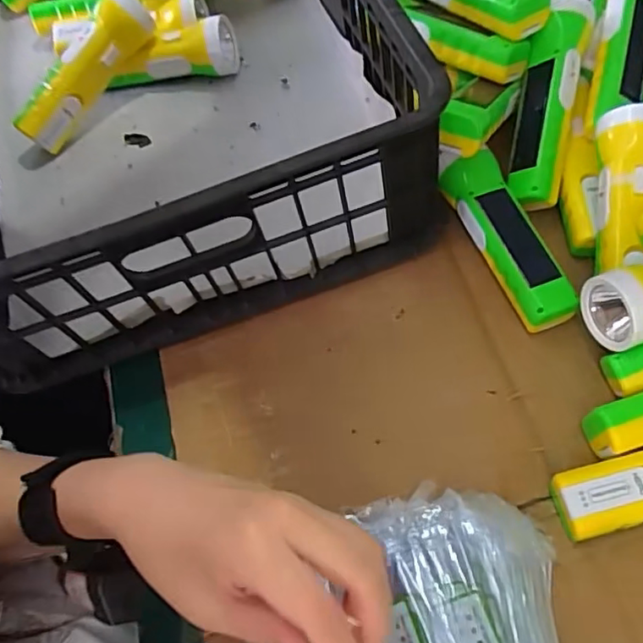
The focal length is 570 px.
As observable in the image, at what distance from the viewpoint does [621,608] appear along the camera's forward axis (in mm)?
323

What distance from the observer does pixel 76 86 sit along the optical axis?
1.931ft

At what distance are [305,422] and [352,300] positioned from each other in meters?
0.111

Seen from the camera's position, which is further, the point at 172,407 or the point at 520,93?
the point at 520,93

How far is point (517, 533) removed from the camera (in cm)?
34.0

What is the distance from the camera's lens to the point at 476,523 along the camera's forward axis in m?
0.345

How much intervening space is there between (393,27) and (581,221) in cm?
20.8

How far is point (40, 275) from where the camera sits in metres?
0.383

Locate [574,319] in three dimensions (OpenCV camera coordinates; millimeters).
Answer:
(197, -1, 433)

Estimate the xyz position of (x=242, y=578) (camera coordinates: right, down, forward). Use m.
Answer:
(-0.033, 0.106, 0.232)

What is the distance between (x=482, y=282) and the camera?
0.462 meters

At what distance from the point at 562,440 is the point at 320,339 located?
196mm

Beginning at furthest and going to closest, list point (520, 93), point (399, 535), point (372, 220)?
1. point (520, 93)
2. point (372, 220)
3. point (399, 535)

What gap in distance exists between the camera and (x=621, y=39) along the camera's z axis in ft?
1.502

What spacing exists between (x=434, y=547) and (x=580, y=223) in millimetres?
285

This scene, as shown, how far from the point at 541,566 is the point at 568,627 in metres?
0.038

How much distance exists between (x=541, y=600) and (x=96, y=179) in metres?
0.535

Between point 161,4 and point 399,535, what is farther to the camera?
point 161,4

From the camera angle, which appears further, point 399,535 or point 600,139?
point 600,139

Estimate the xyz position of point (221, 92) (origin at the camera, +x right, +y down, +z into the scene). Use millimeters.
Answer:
(-104, -238, 627)

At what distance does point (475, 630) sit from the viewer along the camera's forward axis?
1.000ft

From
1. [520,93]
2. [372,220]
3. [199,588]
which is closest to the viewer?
[199,588]

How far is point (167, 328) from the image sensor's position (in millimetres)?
473
